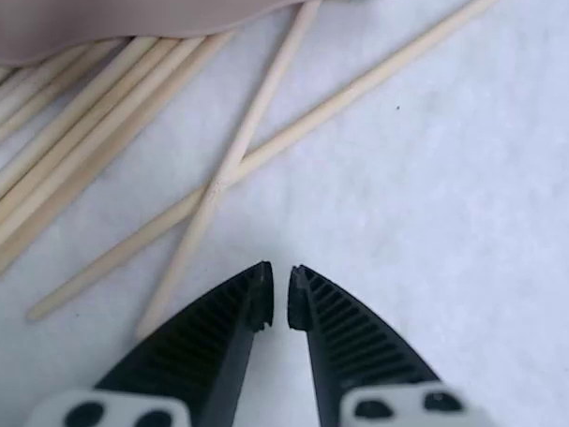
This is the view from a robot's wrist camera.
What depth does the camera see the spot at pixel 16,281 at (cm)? 14 centimeters.
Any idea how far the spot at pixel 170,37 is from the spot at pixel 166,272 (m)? 0.08 meters.
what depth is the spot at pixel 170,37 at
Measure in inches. 6 inches.
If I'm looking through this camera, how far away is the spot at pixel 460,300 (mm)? 145 millimeters.
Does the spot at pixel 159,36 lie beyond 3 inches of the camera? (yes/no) Yes.
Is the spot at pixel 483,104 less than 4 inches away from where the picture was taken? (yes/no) No.
